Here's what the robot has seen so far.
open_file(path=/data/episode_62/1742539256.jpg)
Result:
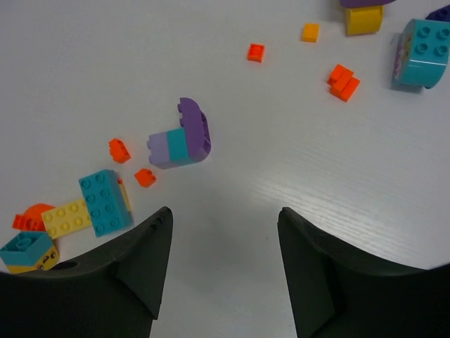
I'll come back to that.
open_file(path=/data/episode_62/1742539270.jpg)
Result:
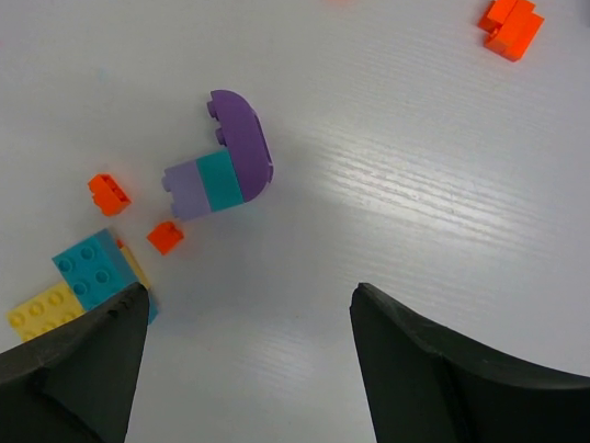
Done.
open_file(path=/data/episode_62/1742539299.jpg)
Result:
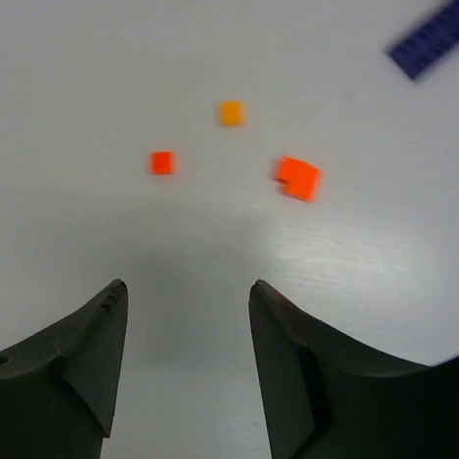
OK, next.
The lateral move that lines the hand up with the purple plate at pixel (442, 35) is 17.6 centimetres to the right.
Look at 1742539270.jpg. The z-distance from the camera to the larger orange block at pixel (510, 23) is 22.6 centimetres.
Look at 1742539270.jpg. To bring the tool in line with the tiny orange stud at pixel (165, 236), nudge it left.
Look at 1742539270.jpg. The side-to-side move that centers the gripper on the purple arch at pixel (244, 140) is 0.3 centimetres to the left.
